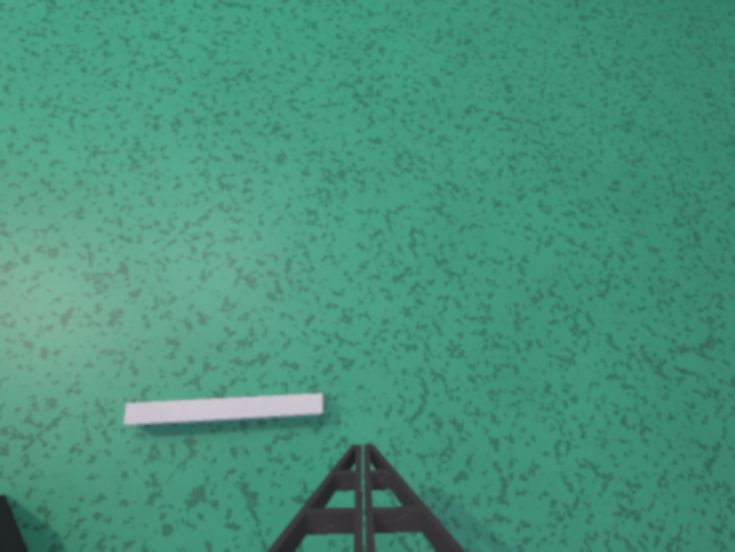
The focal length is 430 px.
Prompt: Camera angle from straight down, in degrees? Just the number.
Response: 24

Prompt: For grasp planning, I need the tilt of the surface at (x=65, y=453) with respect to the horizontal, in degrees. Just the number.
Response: 0

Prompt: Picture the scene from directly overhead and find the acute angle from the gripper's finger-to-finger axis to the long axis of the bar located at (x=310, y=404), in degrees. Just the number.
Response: 3

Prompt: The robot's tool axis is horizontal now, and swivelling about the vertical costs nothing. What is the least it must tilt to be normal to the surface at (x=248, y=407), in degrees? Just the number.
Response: 90

